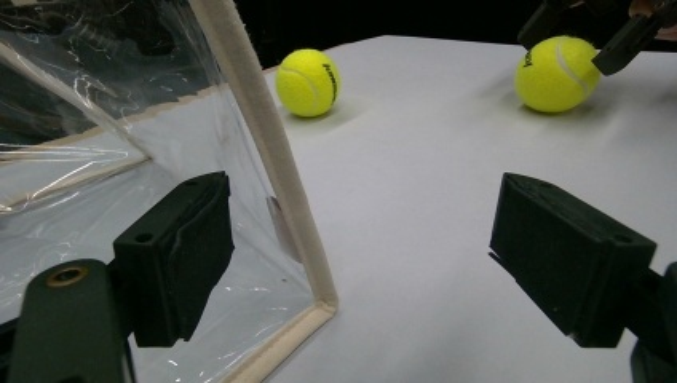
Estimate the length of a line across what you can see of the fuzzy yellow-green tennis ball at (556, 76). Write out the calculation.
Real span ≈ 6.3 cm
Edges: (551, 39), (561, 110)
Apparent span = √((561 − 551)² + (110 − 39)²) = 72 px
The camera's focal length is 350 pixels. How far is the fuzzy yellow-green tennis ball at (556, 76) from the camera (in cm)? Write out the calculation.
Depth = focal length × real span / apparent span = 350 × 6.3 / 72 = 30.6 cm
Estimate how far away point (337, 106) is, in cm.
39.5
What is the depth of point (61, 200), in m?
0.266
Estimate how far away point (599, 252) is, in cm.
6.8
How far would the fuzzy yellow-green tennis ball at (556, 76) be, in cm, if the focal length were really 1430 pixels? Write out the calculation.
Depth = focal length × real span / apparent span = 1430 × 6.3 / 72 = 125.1 cm
